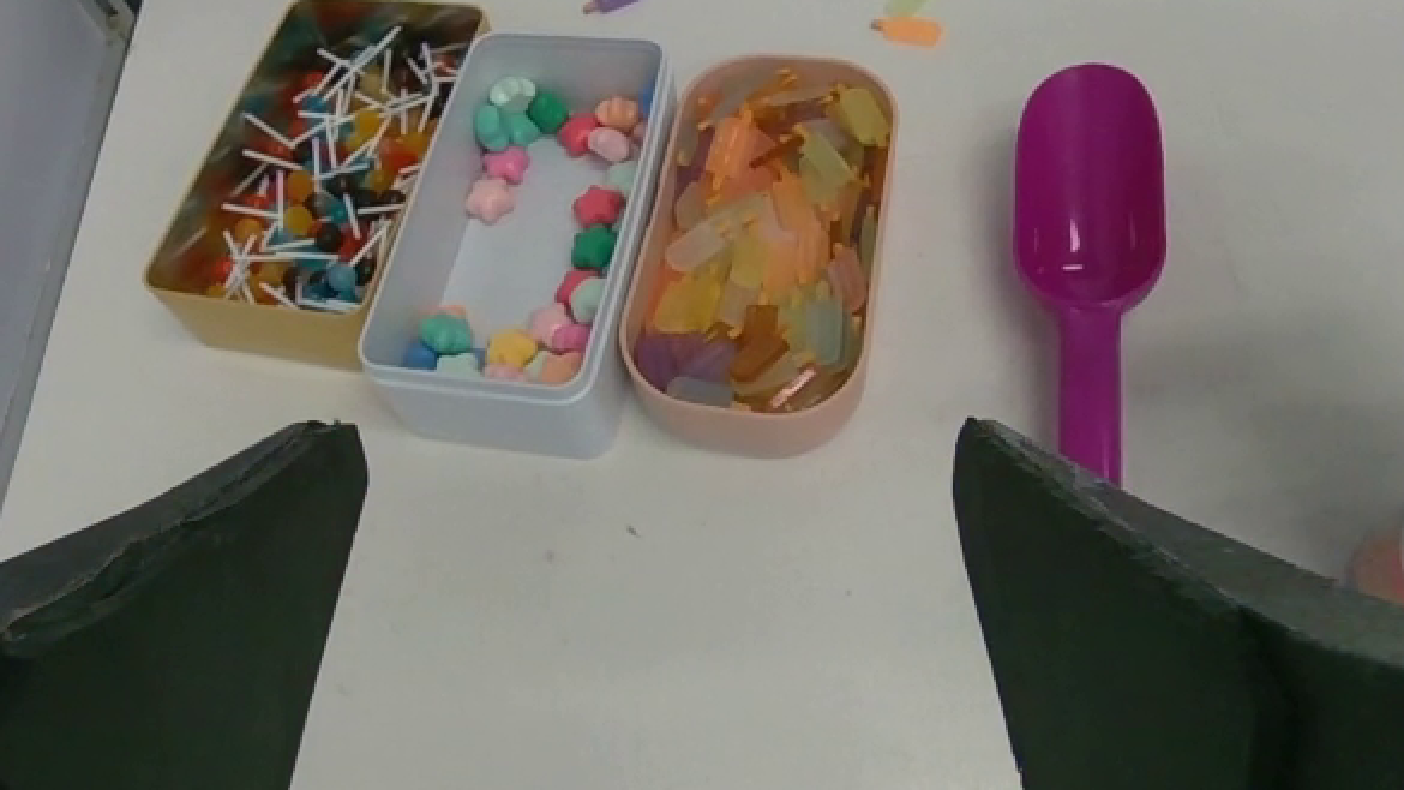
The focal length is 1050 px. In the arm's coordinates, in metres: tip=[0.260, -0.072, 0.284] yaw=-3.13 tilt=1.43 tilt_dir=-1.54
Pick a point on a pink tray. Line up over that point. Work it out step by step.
Pink tray: at (759, 234)
Spot straight below the gripper: (748, 756)
Offset right in the picture ≈ 0.014 m
Offset up in the picture ≈ 0.224 m
Picture right, in the arm's axes = (cos(yaw), sin(yaw)) = (cos(-3.13), sin(-3.13)) = (-1.000, -0.012)
Picture up, in the arm's axes = (-sin(yaw), cos(yaw)) = (0.012, -1.000)
Move = offset right × picture right + offset up × picture up = 0.014 × (-1.000, -0.012) + 0.224 × (0.012, -1.000) = (-0.011, -0.224) m
New position = tip + move = (0.260, -0.072) + (-0.011, -0.224) = (0.249, -0.296) m
Length of the move = √((-0.011)² + (-0.224)²) = 0.224 m
Lined up before the move (within 0.02 m)? 0.224 ≥ 0.02, so no
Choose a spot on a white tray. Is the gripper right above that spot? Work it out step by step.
White tray: at (531, 210)
Spot straight below the gripper: (748, 756)
Offset right in the picture ≈ -0.098 m
Offset up in the picture ≈ 0.255 m
Picture right, in the arm's axes = (cos(yaw), sin(yaw)) = (cos(-3.13), sin(-3.13)) = (-1.000, -0.012)
Picture up, in the arm's axes = (-sin(yaw), cos(yaw)) = (0.012, -1.000)
Move = offset right × picture right + offset up × picture up = -0.098 × (-1.000, -0.012) + 0.255 × (0.012, -1.000) = (0.101, -0.254) m
New position = tip + move = (0.260, -0.072) + (0.101, -0.254) = (0.361, -0.326) m
Length of the move = √(0.101² + (-0.254)²) = 0.273 m
Lined up (within 0.02 m)? 0.273 ≥ 0.02, so no
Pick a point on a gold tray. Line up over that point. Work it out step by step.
Gold tray: at (313, 150)
Spot straight below the gripper: (748, 756)
Offset right in the picture ≈ -0.214 m
Offset up in the picture ≈ 0.292 m
Picture right, in the arm's axes = (cos(yaw), sin(yaw)) = (cos(-3.13), sin(-3.13)) = (-1.000, -0.012)
Picture up, in the arm's axes = (-sin(yaw), cos(yaw)) = (0.012, -1.000)
Move = offset right × picture right + offset up × picture up = -0.214 × (-1.000, -0.012) + 0.292 × (0.012, -1.000) = (0.218, -0.289) m
New position = tip + move = (0.260, -0.072) + (0.218, -0.289) = (0.478, -0.361) m
Length of the move = √(0.218² + (-0.289)²) = 0.362 m
Lined up before the move (within 0.02 m)? 0.362 ≥ 0.02, so no
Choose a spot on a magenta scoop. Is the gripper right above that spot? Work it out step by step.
Magenta scoop: at (1088, 243)
Spot straight below the gripper: (748, 756)
Offset right in the picture ≈ 0.148 m
Offset up in the picture ≈ 0.187 m
Picture right, in the arm's axes = (cos(yaw), sin(yaw)) = (cos(-3.13), sin(-3.13)) = (-1.000, -0.012)
Picture up, in the arm's axes = (-sin(yaw), cos(yaw)) = (0.012, -1.000)
Move = offset right × picture right + offset up × picture up = 0.148 × (-1.000, -0.012) + 0.187 × (0.012, -1.000) = (-0.146, -0.189) m
New position = tip + move = (0.260, -0.072) + (-0.146, -0.189) = (0.114, -0.261) m
Length of the move = √((-0.146)² + (-0.189)²) = 0.239 m
Lined up (within 0.02 m)? 0.239 ≥ 0.02, so no
